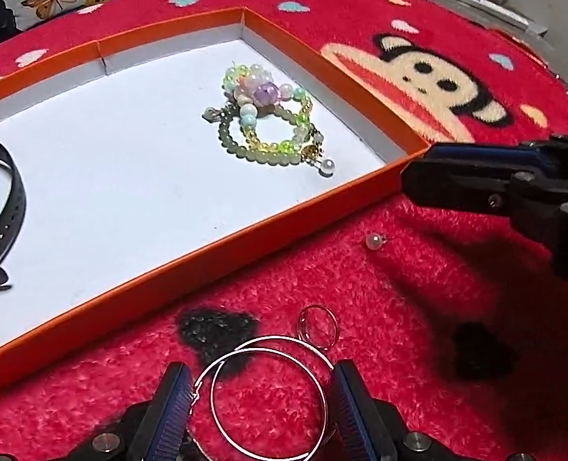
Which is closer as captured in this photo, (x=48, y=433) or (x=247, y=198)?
(x=48, y=433)

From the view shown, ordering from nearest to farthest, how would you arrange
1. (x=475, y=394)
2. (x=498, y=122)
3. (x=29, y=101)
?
1. (x=475, y=394)
2. (x=29, y=101)
3. (x=498, y=122)

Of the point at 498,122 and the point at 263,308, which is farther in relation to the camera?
the point at 498,122

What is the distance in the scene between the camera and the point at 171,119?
0.677ft

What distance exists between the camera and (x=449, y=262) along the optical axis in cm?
17.4

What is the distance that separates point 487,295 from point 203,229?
0.459ft

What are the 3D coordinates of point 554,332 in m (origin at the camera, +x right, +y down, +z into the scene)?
(0.143, 0.048, 0.154)

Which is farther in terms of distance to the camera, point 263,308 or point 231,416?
point 263,308

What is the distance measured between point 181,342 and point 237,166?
0.310 feet

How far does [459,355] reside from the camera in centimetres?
14.4

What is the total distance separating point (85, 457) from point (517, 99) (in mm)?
386

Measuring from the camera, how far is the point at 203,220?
0.548 ft

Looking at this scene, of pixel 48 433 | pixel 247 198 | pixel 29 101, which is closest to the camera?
pixel 48 433

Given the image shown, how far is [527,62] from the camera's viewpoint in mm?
349

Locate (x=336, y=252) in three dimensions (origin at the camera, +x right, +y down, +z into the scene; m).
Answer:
(0.024, 0.010, 0.169)

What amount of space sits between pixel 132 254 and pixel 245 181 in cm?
6.6

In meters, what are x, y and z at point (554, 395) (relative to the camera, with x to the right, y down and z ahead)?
(0.132, 0.073, 0.132)

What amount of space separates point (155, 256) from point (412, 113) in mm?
198

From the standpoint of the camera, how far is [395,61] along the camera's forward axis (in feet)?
0.94

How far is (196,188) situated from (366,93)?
109 millimetres

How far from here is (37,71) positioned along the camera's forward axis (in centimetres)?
19.5

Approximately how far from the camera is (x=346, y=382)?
0.10 meters

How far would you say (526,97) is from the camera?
0.968ft
